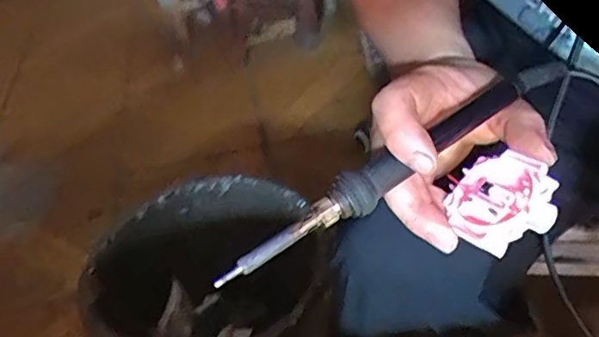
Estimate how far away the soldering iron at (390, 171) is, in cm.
28.1
